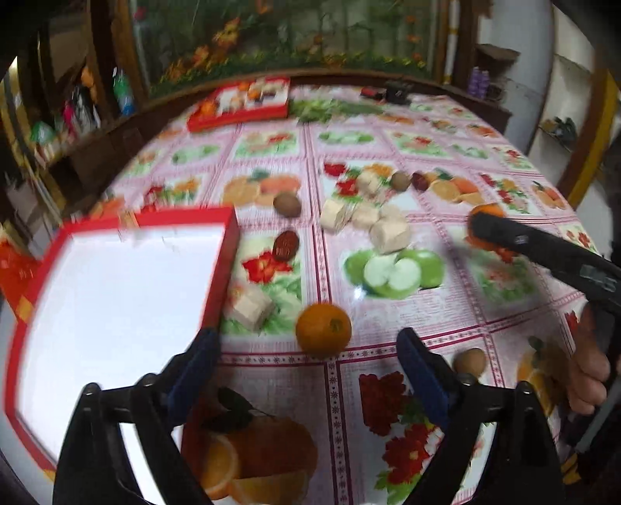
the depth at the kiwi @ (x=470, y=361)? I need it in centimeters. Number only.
11

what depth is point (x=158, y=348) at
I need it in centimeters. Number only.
13

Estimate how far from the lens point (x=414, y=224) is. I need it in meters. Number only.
0.21

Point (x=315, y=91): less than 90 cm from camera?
Yes

